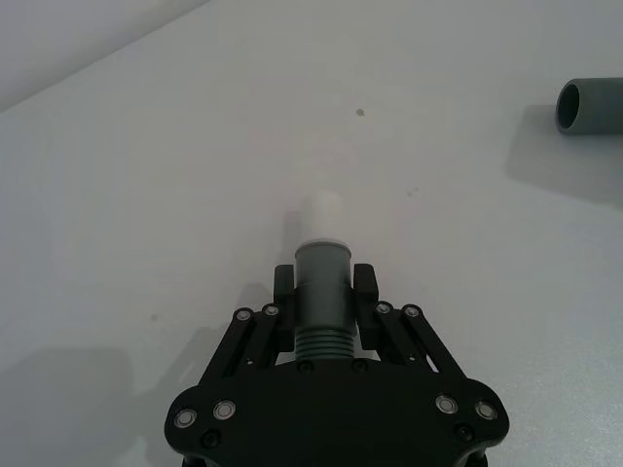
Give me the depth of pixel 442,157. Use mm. About 220 millimeters.
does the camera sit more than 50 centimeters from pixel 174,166 No.
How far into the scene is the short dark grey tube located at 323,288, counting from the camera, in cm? About 15.8 centimeters.
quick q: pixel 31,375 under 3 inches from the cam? No.
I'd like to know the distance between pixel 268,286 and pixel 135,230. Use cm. About 8.2 centimeters.
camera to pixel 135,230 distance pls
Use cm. About 21.0 centimeters.
